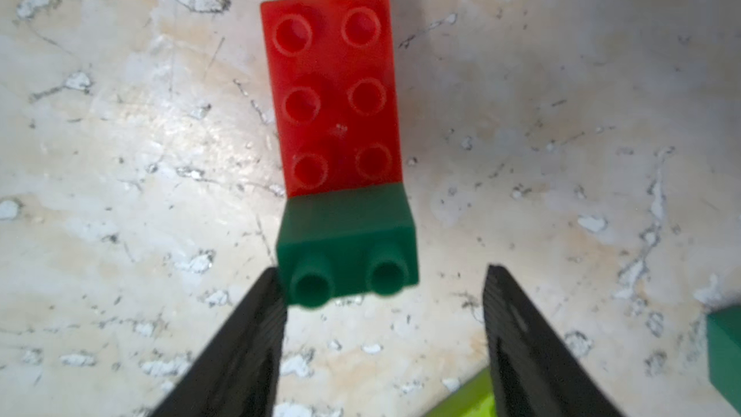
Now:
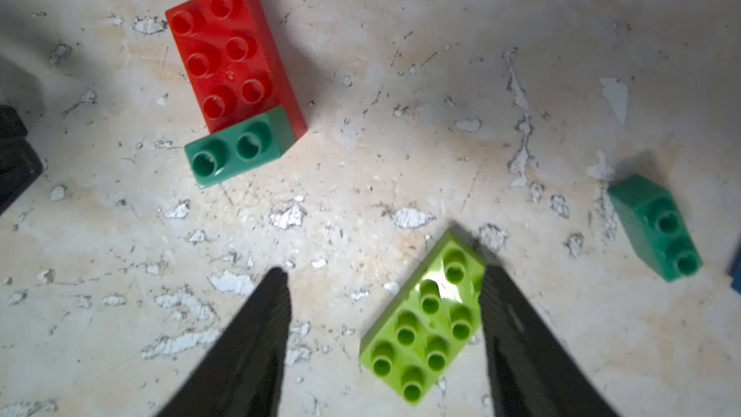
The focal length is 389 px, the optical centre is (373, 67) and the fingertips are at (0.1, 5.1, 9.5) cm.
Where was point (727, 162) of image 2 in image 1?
out of view
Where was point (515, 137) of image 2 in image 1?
[636, 246]
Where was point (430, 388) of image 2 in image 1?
out of view
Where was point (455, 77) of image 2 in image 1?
[596, 166]
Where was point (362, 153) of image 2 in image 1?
[459, 233]
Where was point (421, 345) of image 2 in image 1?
out of view
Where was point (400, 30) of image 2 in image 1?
[551, 94]
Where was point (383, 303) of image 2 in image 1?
[436, 399]
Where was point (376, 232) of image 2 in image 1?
[450, 323]
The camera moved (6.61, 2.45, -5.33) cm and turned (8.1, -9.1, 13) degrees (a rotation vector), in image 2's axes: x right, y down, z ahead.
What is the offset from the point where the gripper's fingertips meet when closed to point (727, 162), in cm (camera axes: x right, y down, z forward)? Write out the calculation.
In image 1: out of view, so can't triangulate
Estimated depth ≈ 16.4 cm
Right of the camera ≈ 15.0 cm
Down from the camera ≈ 3.8 cm
Offset = (right, down, depth) − fingertips = (15.0, 3.8, 16.4) − (0.1, 5.1, 9.5) = (14.9, -1.3, 6.9) cm
Between the fingers? no
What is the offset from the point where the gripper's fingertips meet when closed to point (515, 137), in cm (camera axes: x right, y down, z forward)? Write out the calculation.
In image 1: (636, 246)
Lens distortion: small
With the camera's turn undone = (636, 246) rotated by (-8.1, 9.1, -13) degrees = (815, 262)
Disparity in x = 815 − 515 = 300 px
Pixels from centre = 815 − 373 = 442 px
Depth = (focal length × move right − pixels from centre × move ahead) ÷ disparity = (389 × 6.61 − 442 × (-5.33)) ÷ 300 = (2571.29 − (-2355.86)) ÷ 300 = 4927.15 ÷ 300 = 16.4 cm
Right of the camera ≈ 6.0 cm
Down from the camera ≈ 2.7 cm
Offset = (right, down, depth) − fingertips = (6.0, 2.7, 16.4) − (0.1, 5.1, 9.5) = (5.9, -2.4, 6.9) cm
Between the fingers? no
